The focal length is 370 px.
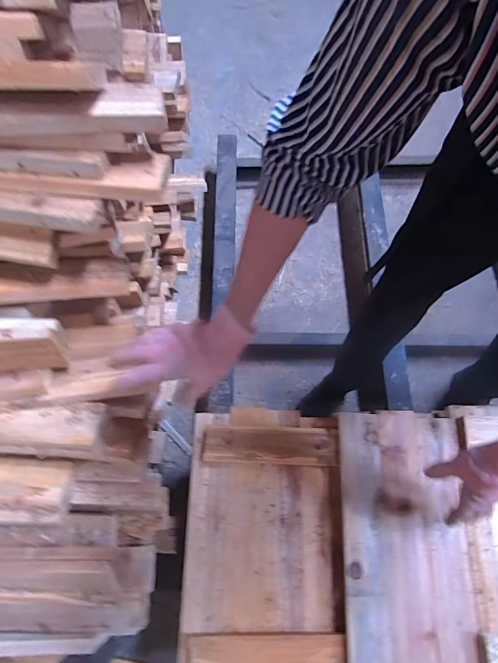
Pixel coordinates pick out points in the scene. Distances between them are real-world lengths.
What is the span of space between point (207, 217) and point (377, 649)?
52.49 inches

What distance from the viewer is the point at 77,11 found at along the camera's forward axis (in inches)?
21.77

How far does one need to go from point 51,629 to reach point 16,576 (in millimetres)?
98

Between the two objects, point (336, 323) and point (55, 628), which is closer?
point (55, 628)

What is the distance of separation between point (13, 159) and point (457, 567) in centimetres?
88.0

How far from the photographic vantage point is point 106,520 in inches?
22.36

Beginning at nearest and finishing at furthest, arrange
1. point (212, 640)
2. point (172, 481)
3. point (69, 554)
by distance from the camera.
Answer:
point (69, 554), point (212, 640), point (172, 481)

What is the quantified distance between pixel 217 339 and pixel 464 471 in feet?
1.297

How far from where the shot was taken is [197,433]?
2.379 feet

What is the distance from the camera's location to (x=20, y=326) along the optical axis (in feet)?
1.746

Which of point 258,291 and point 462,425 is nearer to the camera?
point 258,291

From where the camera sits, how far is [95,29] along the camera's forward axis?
1.839ft

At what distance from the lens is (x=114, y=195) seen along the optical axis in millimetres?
483

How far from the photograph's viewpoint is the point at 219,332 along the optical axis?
0.448m

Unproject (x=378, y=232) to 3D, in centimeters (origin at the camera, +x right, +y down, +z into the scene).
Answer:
(38.8, -28.0, 115.1)

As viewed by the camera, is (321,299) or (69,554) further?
(321,299)

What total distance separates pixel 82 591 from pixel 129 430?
0.788ft

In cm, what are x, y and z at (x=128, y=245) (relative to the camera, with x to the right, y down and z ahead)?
(-20.6, -13.7, 66.5)

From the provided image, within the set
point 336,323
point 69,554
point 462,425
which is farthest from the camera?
point 336,323

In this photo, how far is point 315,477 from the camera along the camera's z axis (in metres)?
0.678

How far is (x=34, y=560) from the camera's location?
487 millimetres

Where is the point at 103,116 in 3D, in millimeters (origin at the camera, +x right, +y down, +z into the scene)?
(-160, -229, 452)

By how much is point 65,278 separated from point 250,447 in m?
0.425
